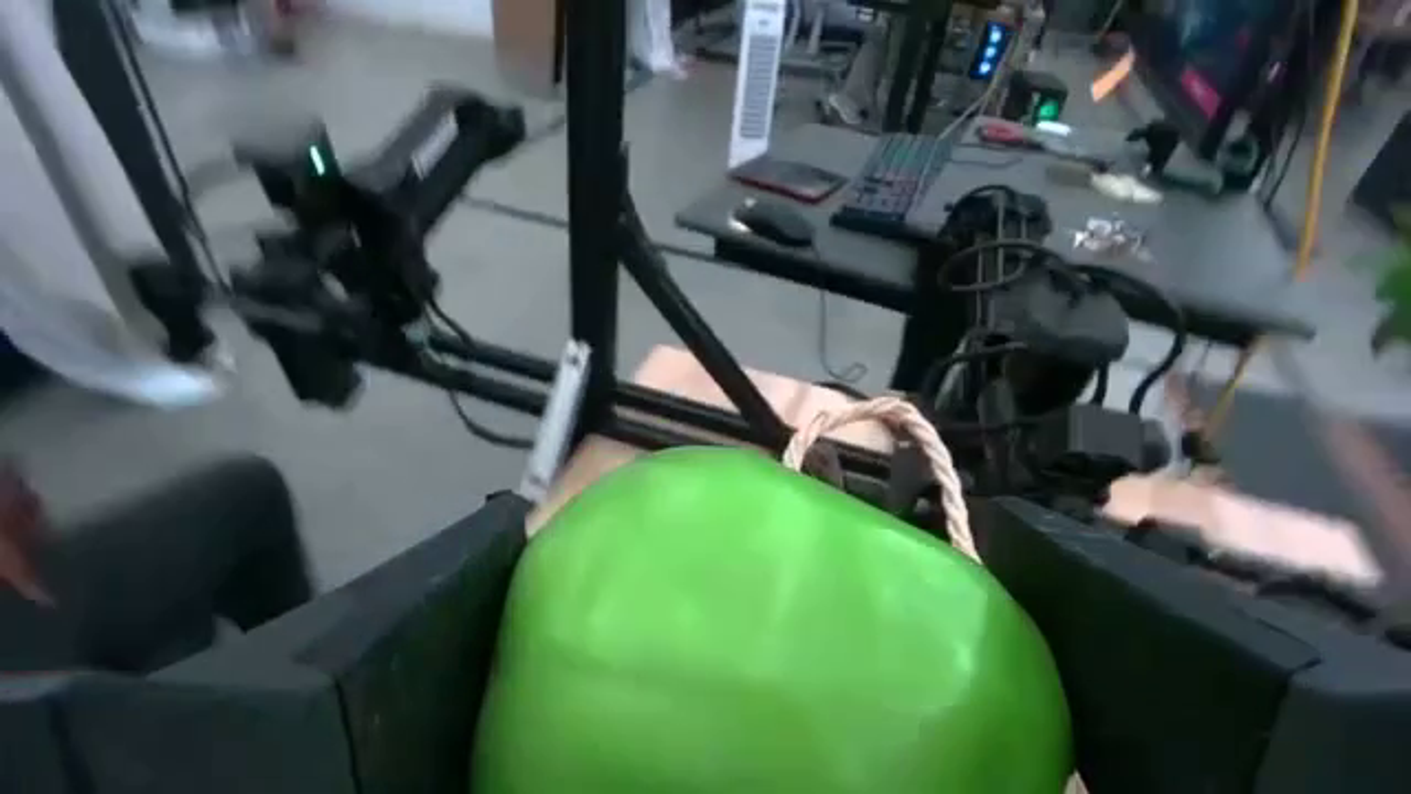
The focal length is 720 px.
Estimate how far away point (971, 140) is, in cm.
120.5
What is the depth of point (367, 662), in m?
0.063
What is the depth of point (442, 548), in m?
0.085
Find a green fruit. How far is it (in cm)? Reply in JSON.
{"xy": [761, 642], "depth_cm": 7.4}
